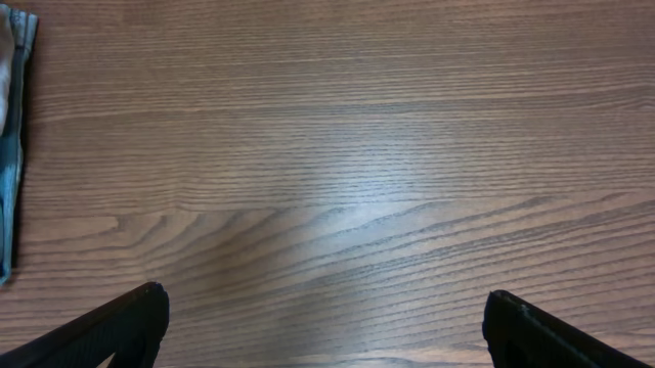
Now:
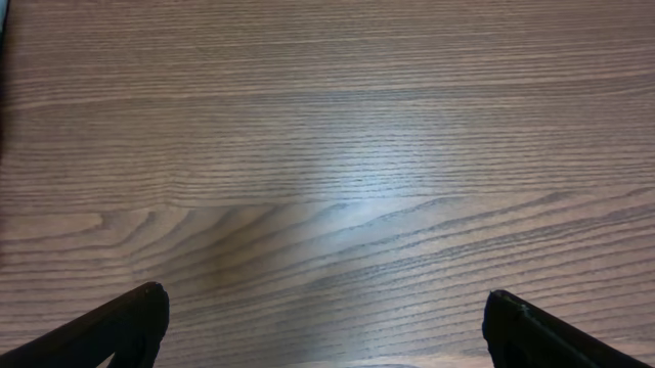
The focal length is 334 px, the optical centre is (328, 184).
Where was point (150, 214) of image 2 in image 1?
[163, 217]
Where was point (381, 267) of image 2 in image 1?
[375, 266]
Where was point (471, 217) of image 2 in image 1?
[458, 220]
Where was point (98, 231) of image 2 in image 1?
[114, 233]
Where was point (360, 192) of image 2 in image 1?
[356, 197]
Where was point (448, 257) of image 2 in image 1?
[437, 257]
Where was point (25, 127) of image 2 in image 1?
[49, 138]
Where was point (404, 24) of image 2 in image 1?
[395, 44]
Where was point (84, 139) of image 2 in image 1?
[103, 149]
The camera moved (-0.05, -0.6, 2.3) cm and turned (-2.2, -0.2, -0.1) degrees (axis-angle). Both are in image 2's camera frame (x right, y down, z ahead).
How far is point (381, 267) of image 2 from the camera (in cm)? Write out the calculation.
Same point in image 1: (375, 266)
Lens distortion: small
Corrected for the turn = (375, 266) rotated by (2.2, 0.2, 0.1) degrees = (376, 253)
Shift in y = 253 - 267 = -14 px
Pixels from centre = 253 - 184 = 69 px
Depth = (focal length * move down - pixels from centre * move ahead) / shift = (334 * (-0.6) - 69 * 2.3) / (-14) = (-200.4 - 158.7) / (-14) = -359.1 / (-14) = 25.7 cm
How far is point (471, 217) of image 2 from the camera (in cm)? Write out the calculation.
Same point in image 1: (458, 220)
Lens distortion: small
Corrected for the turn = (458, 220) rotated by (2.2, 0.2, 0.1) degrees = (459, 207)
Shift in x = 459 - 471 = -12 px
Pixels from centre = 459 - 328 = 131 px
Depth = (focal length * move right - pixels from centre * move ahead) / shift = (334 * (-0.05) - 131 * 2.3) / (-12) = (-16.7 - 301.3) / (-12) = -318 / (-12) = 26.5 cm
